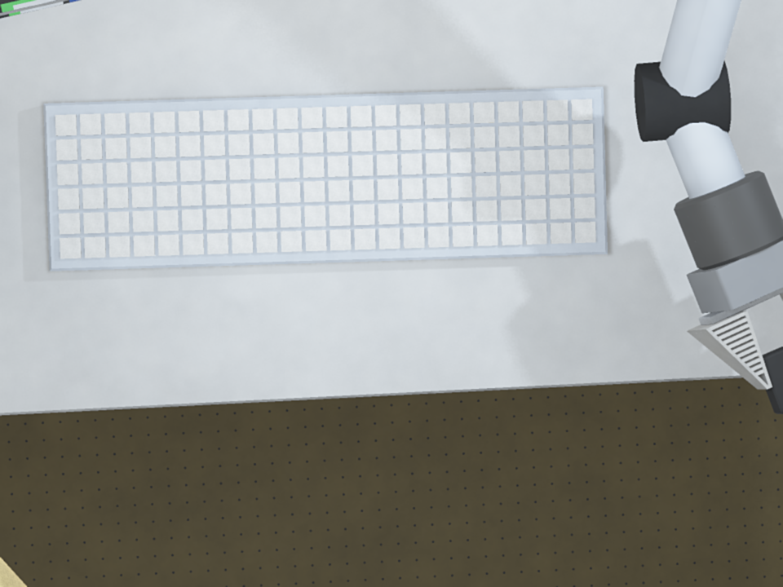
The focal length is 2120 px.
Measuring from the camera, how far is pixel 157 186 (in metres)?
1.640

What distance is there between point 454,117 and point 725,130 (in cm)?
21.7

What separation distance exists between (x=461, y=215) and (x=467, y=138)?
0.060 meters

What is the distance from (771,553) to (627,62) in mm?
996

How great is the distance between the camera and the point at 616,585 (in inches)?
97.90

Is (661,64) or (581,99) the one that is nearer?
(661,64)

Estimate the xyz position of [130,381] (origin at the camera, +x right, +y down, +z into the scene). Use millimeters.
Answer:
(-204, 69, 1663)

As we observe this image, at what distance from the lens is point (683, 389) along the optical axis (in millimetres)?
2479

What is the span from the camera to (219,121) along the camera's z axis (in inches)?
64.53

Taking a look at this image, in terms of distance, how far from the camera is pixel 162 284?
1.660m

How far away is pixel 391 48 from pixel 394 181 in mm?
105

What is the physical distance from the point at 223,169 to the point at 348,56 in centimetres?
13.2

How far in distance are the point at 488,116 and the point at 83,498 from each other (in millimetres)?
1013

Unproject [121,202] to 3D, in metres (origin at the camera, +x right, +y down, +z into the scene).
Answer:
(-0.208, -0.070, 1.640)

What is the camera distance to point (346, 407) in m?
2.475

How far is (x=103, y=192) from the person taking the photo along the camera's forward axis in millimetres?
1643

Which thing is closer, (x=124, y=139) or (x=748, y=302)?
(x=748, y=302)

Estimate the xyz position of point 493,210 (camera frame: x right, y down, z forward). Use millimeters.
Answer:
(79, -64, 1644)

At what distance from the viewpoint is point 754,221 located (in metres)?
1.530

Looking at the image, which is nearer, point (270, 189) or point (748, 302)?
point (748, 302)

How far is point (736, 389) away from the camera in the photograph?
8.136ft
